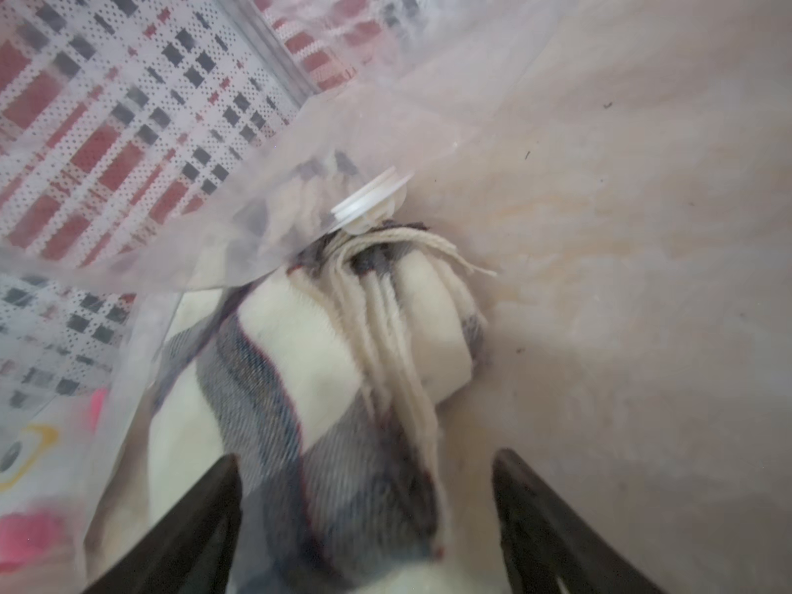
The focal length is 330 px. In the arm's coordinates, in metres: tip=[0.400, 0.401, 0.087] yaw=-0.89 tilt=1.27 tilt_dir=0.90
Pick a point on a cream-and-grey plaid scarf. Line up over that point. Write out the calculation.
Cream-and-grey plaid scarf: at (296, 392)
Going straight down, the gripper lands at: (377, 488)
Error right in the image: about -0.034 m
Error up in the image: about 0.035 m
Image right, in the arm's axes = (cos(yaw), sin(yaw)) = (cos(-0.89), sin(-0.89)) = (0.629, -0.777)
Image up, in the arm's axes = (-sin(yaw), cos(yaw)) = (0.777, 0.629)
Move = error right * image right + error up * image up = -0.034 * (0.629, -0.777) + 0.035 * (0.777, 0.629) = (0.006, 0.048) m
Target = tip + move = (0.400, 0.401) + (0.006, 0.048) = (0.406, 0.449) m
Length of the move = sqrt(0.006^2 + 0.048^2) = 0.048 m
Lined up before the move (within 0.02 m)? 0.048 >= 0.02, so no
